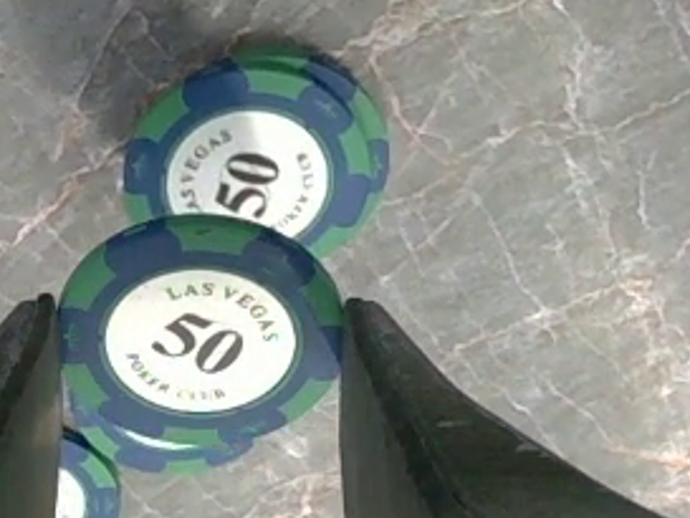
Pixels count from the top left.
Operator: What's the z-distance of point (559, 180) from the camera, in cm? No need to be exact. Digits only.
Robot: 20
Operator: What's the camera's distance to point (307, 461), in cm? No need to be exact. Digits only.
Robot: 22
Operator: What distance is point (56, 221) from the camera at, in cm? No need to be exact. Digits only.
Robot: 18
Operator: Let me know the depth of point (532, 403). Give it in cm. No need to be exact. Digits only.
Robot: 23
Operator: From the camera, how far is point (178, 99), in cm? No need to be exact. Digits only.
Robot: 17
